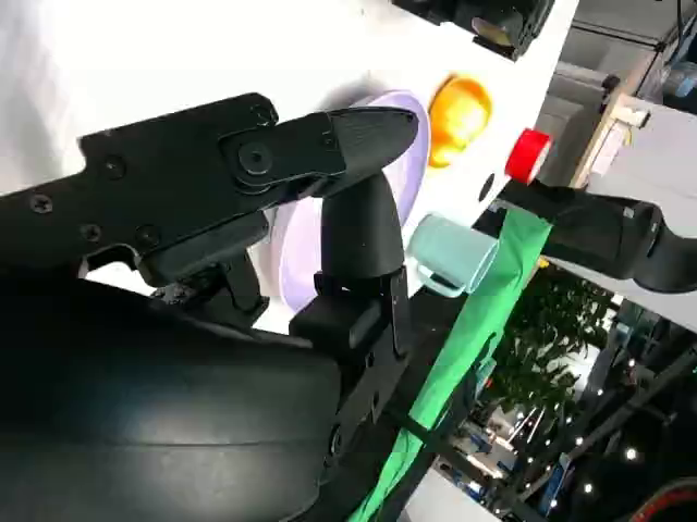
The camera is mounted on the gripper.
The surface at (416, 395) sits 36 inches from the camera.
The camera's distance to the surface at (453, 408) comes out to 49 inches.
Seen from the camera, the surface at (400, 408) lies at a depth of 34 inches.
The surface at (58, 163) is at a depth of 6 inches.
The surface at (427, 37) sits 13 inches from the camera.
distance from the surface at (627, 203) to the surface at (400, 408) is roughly 42 inches
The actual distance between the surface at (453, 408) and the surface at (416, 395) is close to 16 inches.
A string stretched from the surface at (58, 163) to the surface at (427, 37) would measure 11 inches.
